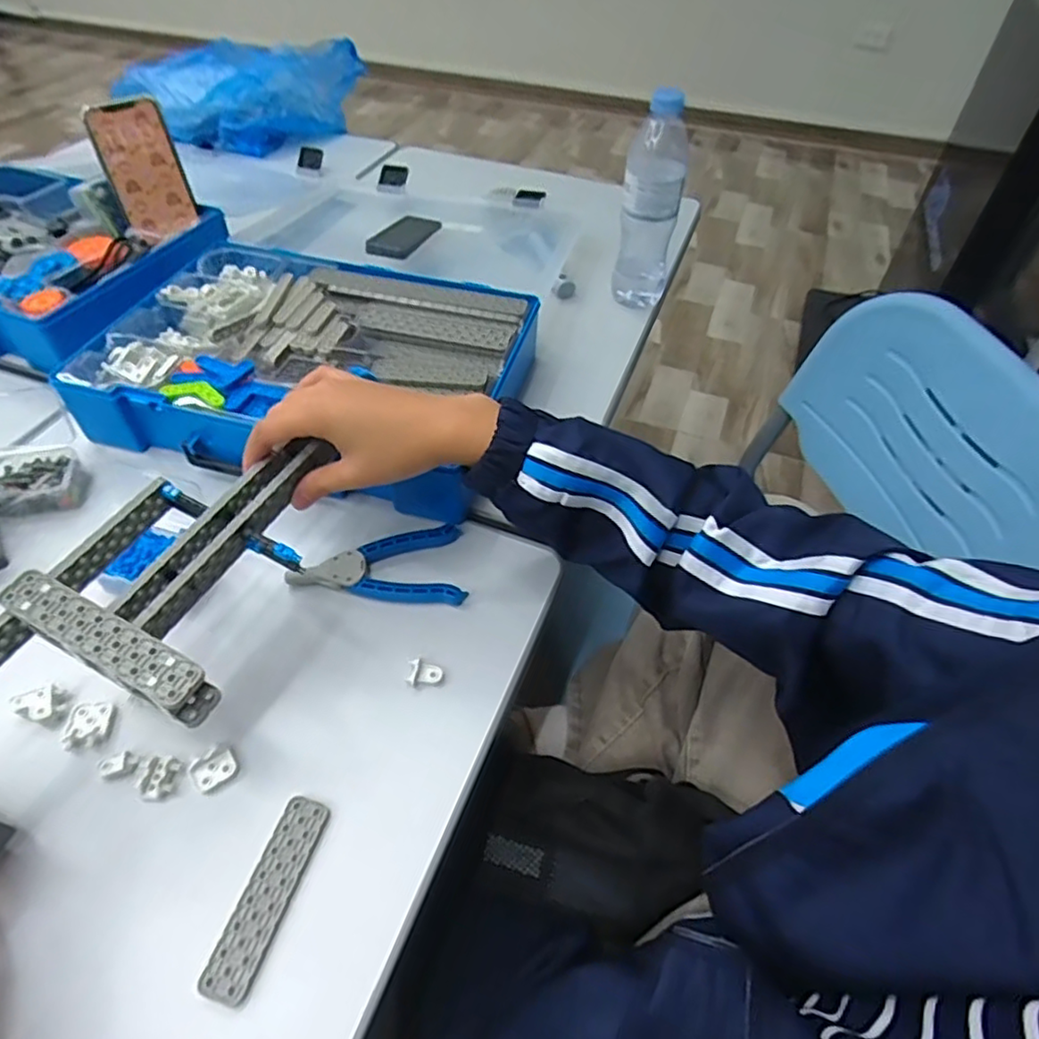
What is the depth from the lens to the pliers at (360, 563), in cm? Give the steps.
Edges: (286, 574), (468, 594)
True size parallel to the image plane ≈ 14.1 cm
Size in the image = √((468 - 286)² + (594 - 574)²) = 183 px
Focal length ≈ 650 px
Distance = focal length · true size / size in the image = 650 · 14.1 / 183 = 50.1 cm
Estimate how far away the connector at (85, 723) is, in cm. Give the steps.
Edges: (63, 726), (113, 726)
True size parallel to the image plane ≈ 3.2 cm
Size in the image = 113 - 63 = 50 px
Distance = focal length · true size / size in the image = 650 · 3.2 / 50 = 41.6 cm
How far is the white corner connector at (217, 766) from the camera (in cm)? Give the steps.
Edges: (193, 783), (235, 755)
True size parallel to the image plane ≈ 3.1 cm
Size in the image = √((235 - 193)² + (783 - 755)²) = 50 px
Distance = focal length · true size / size in the image = 650 · 3.1 / 50 = 40.3 cm
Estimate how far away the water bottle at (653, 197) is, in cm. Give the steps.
Edges: (667, 88), (635, 309)
True size parallel to the image plane ≈ 24.5 cm
Size in the image = √((667 - 635)² + (309 - 88)²) = 223 px
Distance = focal length · true size / size in the image = 650 · 24.5 / 223 = 71.4 cm
